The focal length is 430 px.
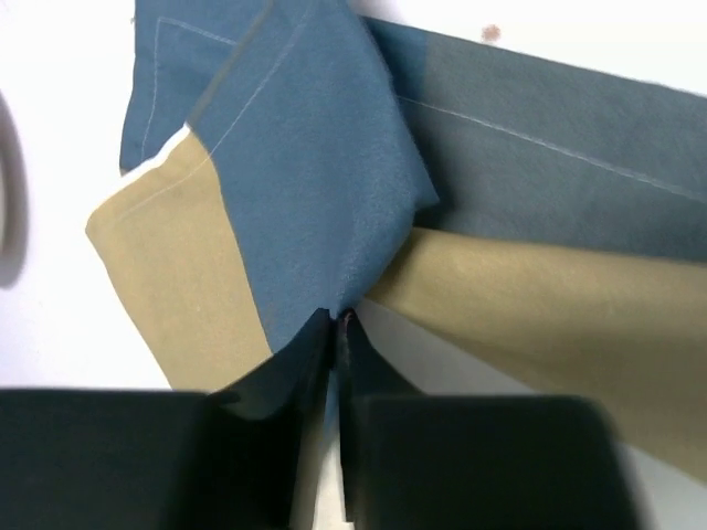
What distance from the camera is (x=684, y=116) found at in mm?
102

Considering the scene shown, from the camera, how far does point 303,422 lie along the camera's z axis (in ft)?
0.251

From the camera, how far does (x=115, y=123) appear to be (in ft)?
0.861

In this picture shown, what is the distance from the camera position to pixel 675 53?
0.104m

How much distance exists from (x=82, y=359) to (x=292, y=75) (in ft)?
0.950

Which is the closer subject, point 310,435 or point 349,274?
point 310,435

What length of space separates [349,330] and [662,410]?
0.083 metres

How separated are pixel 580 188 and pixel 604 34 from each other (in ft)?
0.131

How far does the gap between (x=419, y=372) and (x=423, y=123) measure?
8.5cm

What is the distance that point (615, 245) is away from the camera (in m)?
0.114

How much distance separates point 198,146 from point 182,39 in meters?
0.053

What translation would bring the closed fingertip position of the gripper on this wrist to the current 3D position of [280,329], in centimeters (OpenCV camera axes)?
(-2.4, 0.8, 3.1)

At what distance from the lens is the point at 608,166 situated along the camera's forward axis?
0.113 m

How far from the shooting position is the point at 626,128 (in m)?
0.109

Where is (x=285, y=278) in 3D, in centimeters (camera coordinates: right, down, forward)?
(-2.8, 0.3, 17.6)

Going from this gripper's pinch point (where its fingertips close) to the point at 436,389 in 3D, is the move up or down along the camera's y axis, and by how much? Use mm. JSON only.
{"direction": "down", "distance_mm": 25}

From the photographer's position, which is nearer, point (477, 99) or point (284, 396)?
point (284, 396)

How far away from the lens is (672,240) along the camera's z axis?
107mm

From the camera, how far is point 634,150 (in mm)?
109

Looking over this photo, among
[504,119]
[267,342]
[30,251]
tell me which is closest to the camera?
[504,119]

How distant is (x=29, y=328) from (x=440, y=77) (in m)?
0.437

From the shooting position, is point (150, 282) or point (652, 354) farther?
point (150, 282)

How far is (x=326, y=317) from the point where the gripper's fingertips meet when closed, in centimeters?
1.4

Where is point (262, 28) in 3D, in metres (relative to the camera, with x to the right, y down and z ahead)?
(-0.037, -0.098, 0.173)

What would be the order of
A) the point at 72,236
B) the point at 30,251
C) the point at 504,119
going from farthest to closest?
1. the point at 30,251
2. the point at 72,236
3. the point at 504,119

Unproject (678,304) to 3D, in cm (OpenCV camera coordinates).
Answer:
(7.8, 0.8, 10.3)

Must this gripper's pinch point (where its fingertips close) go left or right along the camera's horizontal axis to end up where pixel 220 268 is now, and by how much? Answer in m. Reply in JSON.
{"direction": "left", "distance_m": 0.056}
